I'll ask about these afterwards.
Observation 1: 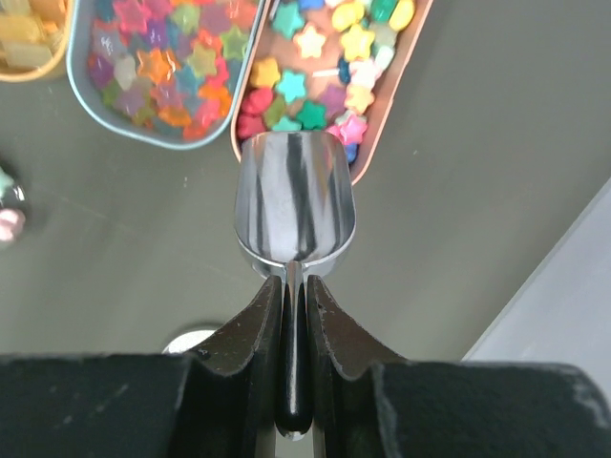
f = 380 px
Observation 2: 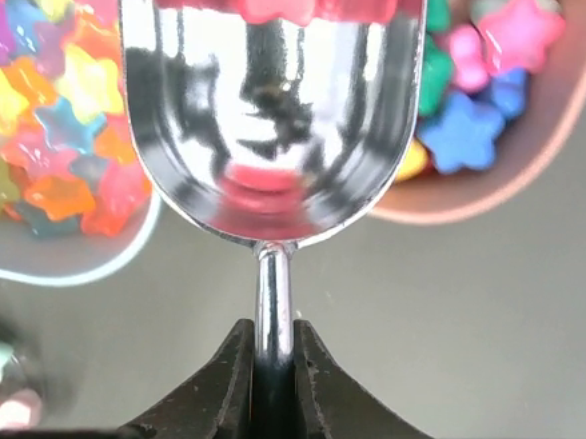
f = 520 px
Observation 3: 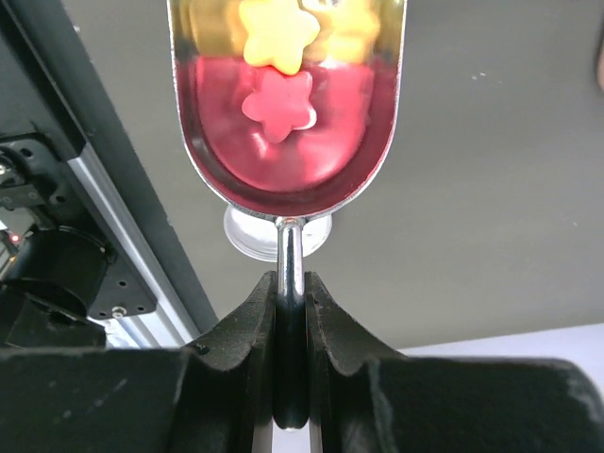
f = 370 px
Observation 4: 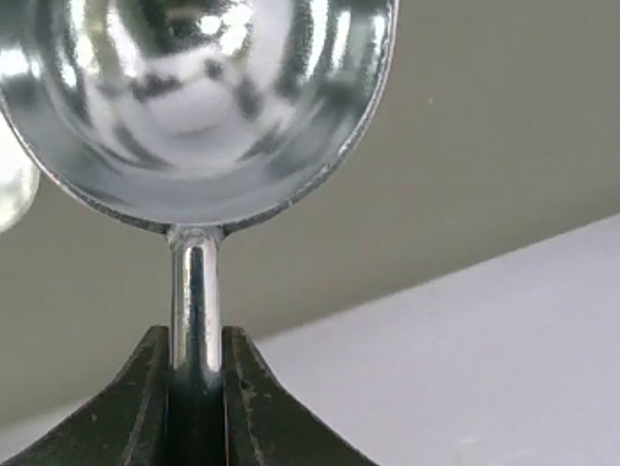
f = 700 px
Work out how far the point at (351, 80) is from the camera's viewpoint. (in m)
0.127 m
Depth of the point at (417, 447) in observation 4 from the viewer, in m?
0.548 m
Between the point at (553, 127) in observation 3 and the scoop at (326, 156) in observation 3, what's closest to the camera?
the scoop at (326, 156) in observation 3
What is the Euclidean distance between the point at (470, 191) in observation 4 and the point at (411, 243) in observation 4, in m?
0.056 m
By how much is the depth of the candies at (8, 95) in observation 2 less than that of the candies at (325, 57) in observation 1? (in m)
0.106 m
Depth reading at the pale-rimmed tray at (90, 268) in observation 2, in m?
0.160 m
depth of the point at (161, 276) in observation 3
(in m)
0.360 m
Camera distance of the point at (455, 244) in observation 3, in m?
0.349 m
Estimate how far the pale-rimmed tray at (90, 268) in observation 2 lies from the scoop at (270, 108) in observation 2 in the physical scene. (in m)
0.079 m
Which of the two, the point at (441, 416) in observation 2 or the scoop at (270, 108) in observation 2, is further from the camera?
the point at (441, 416) in observation 2
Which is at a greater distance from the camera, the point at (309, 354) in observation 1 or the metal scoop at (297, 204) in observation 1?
the metal scoop at (297, 204) in observation 1
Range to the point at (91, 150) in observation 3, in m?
0.272 m
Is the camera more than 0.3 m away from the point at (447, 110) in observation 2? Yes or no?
no
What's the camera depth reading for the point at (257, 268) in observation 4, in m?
0.476 m
